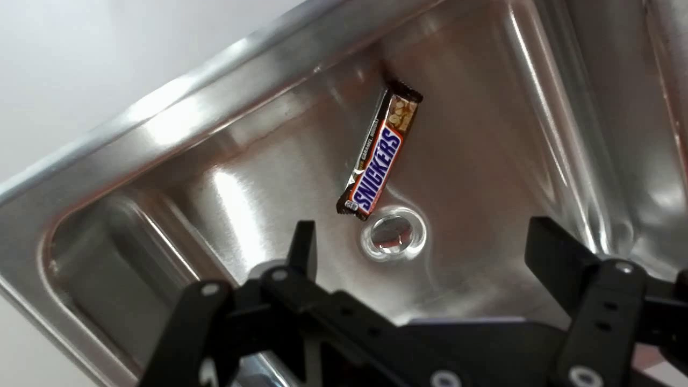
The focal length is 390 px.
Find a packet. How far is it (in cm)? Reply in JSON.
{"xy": [378, 156], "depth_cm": 34.1}
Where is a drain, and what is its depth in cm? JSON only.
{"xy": [392, 234], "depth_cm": 39.4}
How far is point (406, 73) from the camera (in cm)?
33.9
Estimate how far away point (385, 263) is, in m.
0.405
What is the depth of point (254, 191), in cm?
36.8
